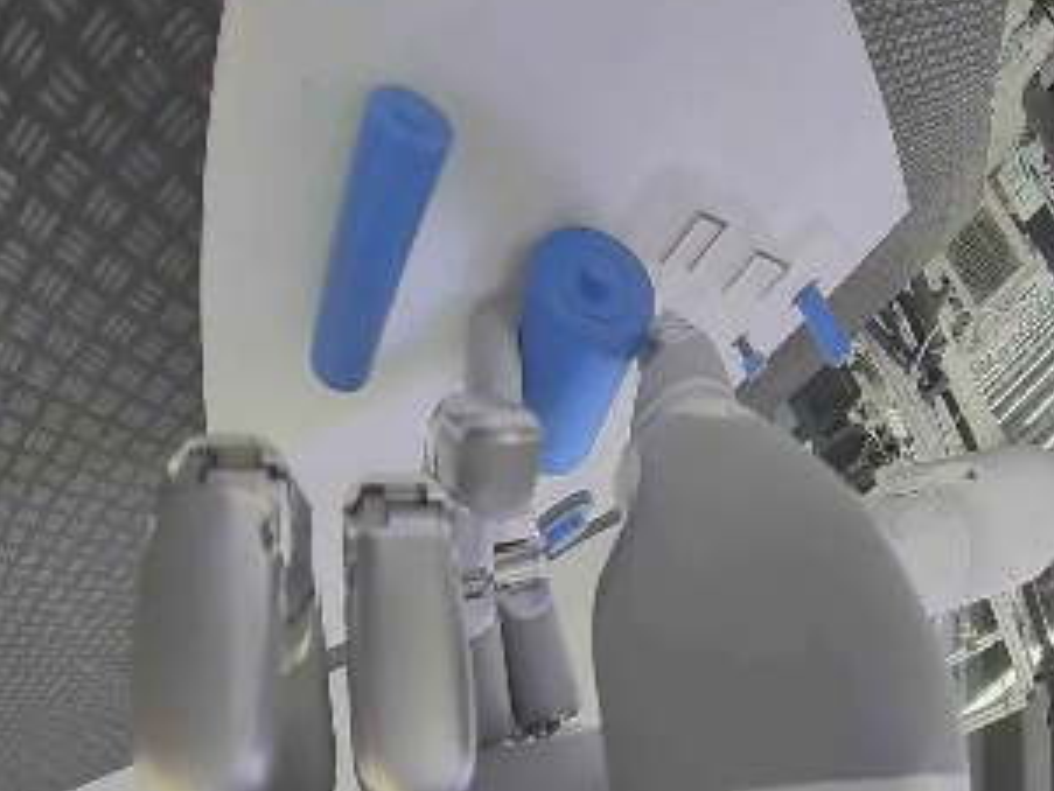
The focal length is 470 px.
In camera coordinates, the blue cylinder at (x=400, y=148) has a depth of 2.4 inches.
